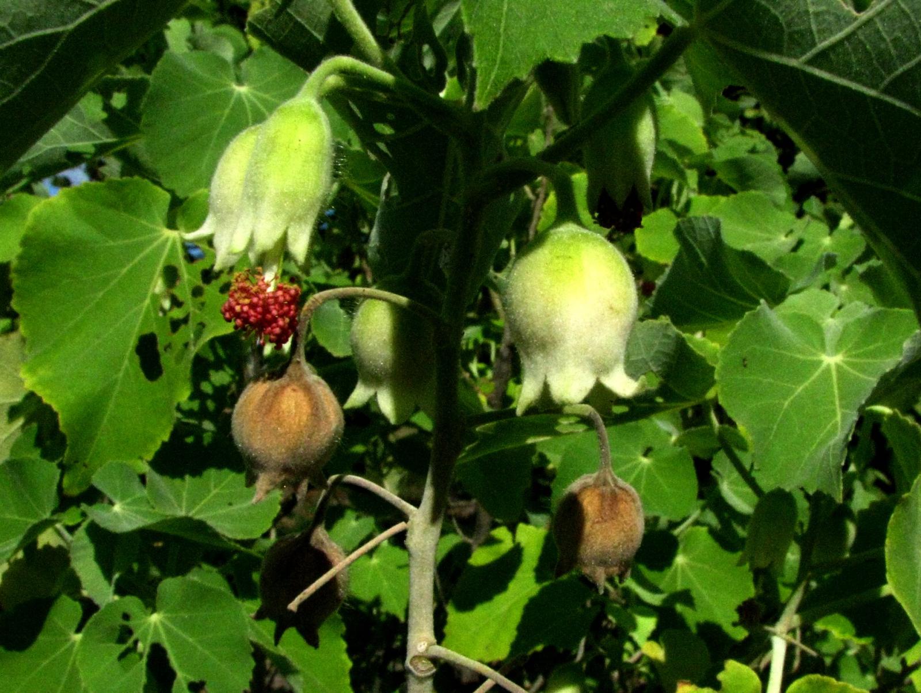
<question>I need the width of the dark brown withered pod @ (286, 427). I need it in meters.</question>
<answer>0.017 m wide.</answer>
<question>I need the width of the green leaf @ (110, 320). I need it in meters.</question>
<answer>0.043 m wide.</answer>
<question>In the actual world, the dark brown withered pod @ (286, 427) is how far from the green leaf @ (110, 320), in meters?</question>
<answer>My estimate is 0.095 m.</answer>
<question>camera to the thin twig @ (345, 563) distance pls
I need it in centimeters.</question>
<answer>22.7 cm.</answer>
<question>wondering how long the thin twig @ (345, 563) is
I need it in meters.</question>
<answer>Roughly 0.024 m at its longest.</answer>
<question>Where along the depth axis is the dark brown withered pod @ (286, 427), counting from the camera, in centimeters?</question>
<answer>Roughly 21.1 cm from the viewpoint.</answer>
